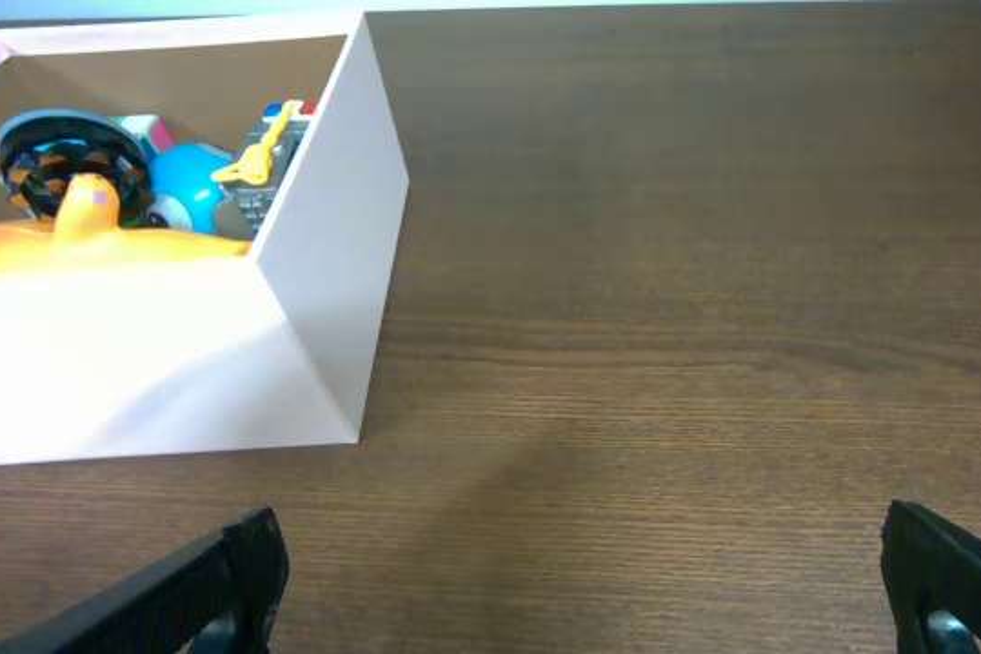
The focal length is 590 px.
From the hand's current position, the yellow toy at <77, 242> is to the left.
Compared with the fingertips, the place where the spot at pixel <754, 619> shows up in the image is lower.
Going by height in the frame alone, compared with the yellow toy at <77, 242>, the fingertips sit lower.
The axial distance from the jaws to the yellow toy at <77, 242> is 15.5 cm.
